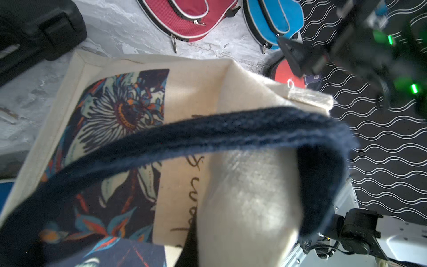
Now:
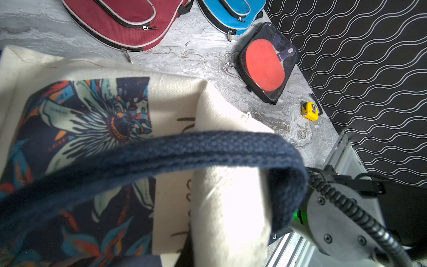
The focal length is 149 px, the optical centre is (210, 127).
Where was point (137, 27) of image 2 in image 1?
[189, 19]
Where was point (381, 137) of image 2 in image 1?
[381, 181]
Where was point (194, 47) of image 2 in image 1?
[231, 51]
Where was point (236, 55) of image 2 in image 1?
[266, 68]
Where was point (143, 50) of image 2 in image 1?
[188, 41]
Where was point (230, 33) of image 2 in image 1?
[266, 46]
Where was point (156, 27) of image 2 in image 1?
[205, 24]
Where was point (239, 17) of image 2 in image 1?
[278, 34]
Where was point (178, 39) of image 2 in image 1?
[219, 40]
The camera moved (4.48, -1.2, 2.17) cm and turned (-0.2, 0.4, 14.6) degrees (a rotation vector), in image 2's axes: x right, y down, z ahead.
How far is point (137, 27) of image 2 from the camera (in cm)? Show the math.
In image 1: (189, 19)
Lens distortion: small, but non-square pixels can throw off triangulation
Depth ≈ 29.7 cm
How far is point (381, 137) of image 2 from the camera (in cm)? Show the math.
In image 1: (381, 181)
Lens distortion: small
With the camera's turn undone = (381, 181) rotated by (0.2, -0.4, -14.6) degrees = (386, 136)
Shift in x = 386 - 381 = 5 px, too small to triangulate
Depth ≈ 51.9 cm
